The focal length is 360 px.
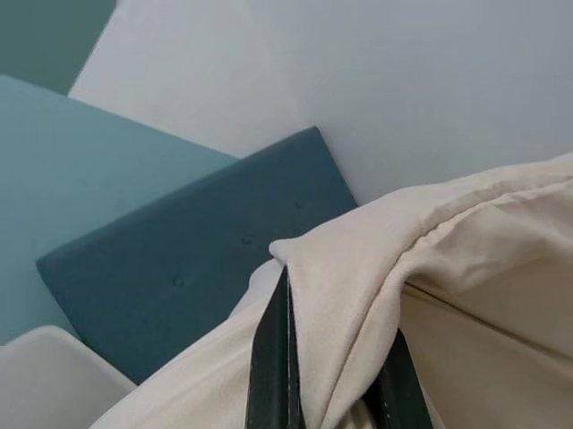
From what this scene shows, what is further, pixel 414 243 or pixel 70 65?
pixel 70 65

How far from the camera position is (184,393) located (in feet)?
0.30

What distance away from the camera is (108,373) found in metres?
0.74

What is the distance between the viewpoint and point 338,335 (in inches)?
2.71

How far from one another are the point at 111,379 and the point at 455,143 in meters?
0.92

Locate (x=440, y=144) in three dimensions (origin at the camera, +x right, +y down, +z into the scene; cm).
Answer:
(36.9, -15.9, 87.0)

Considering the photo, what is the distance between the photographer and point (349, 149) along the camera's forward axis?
1064 mm

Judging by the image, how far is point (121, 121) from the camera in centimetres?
90.6

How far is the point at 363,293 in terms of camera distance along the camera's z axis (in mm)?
74

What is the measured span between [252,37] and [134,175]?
505 mm

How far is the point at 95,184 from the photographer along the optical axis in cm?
85.7

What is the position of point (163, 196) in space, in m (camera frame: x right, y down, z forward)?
(-0.305, -0.034, 0.890)

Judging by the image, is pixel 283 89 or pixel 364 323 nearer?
pixel 364 323

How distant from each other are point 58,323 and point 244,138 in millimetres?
662

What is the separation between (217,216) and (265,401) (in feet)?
2.85

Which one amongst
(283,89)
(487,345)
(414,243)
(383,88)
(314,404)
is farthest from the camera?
(283,89)

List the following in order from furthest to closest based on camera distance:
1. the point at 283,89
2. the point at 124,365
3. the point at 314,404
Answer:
the point at 283,89 → the point at 124,365 → the point at 314,404

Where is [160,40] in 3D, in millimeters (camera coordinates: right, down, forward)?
(-330, -443, 939)

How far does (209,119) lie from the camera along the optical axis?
102.2cm

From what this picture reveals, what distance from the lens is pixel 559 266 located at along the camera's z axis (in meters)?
0.10

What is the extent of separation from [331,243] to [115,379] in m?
0.82

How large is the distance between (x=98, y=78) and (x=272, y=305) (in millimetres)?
1000
